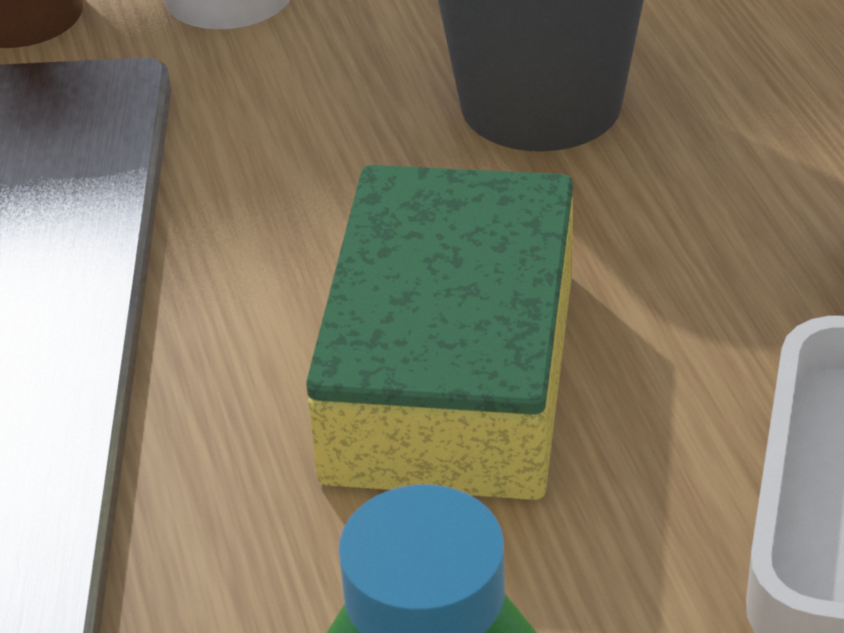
Input: Could you work out the distance between the sponge @ (444, 332) and the surface at (282, 191)?
[1] 9.2 inches
[2] 15.9 inches
[3] 5.4 inches
[4] 27.5 inches
Output: [3] 5.4 inches
Input: Looking at this photo, what's the depth of the sponge @ (444, 332)?
[1] 36.0 inches
[2] 20.9 inches
[3] 62.1 inches
Output: [2] 20.9 inches
Input: Find which of the surface at (353, 598) and the surface at (8, 325) lies farther from the camera.
[1] the surface at (8, 325)
[2] the surface at (353, 598)
Output: [1] the surface at (8, 325)
Input: Depth of the surface at (282, 191) from the viewer?
[1] 11.4 inches
[2] 17.0 inches
[3] 25.4 inches
Output: [3] 25.4 inches
Input: Estimate the real-world distance between the surface at (77, 622) and the surface at (8, 325).
[1] 4.8 inches
[2] 15.8 inches
[3] 28.7 inches
[4] 8.7 inches
Output: [1] 4.8 inches
Input: Depth of the surface at (489, 68) from the viewer?
[1] 11.4 inches
[2] 25.0 inches
[3] 5.2 inches
[4] 54.6 inches
Output: [2] 25.0 inches
Input: i need the depth for the surface at (482, 161)
[1] 25.7 inches
[2] 36.4 inches
Output: [1] 25.7 inches
